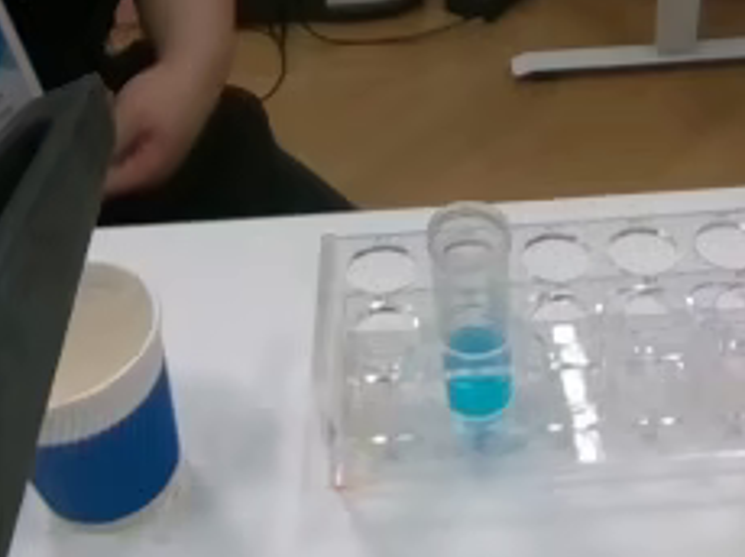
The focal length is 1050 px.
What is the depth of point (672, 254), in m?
0.45
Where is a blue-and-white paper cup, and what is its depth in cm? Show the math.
Position in the image: (108, 454)
Edges: (91, 522), (148, 293)
Size in the image = √((148 − 91)² + (522 − 293)²) = 236 px
True size ≈ 9.5 cm
Distance = focal length × true size ÷ size in the image = 1050 × 9.5 ÷ 236 = 42.3 cm
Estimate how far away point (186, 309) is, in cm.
52.1
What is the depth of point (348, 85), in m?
1.95
